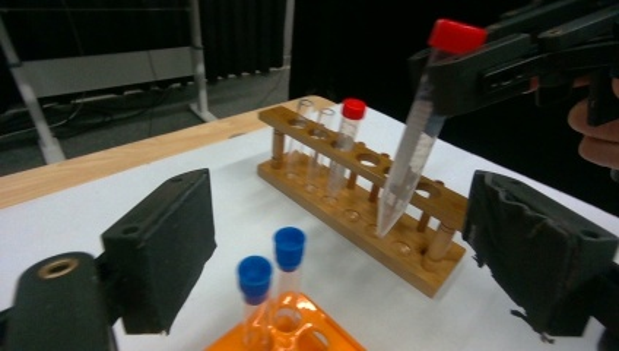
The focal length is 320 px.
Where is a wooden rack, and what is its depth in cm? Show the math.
Pixel: (418, 252)
Edge pixels: (258, 115), (461, 257)
Apparent size = sqrt((461 - 258)^2 + (257 - 115)^2) = 248 px
True size: about 25.1 cm
Depth = focal length * true size / apparent size = 320 * 25.1 / 248 = 32.4 cm
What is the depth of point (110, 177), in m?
0.365
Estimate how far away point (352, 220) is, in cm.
32.5
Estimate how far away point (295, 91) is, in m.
1.619
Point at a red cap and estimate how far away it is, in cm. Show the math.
Pixel: (456, 38)
Edge pixels: (432, 31), (481, 44)
Apparent size = sqrt((481 - 432)^2 + (44 - 31)^2) = 51 px
True size: about 2.2 cm
Depth = focal length * true size / apparent size = 320 * 2.2 / 51 = 13.8 cm
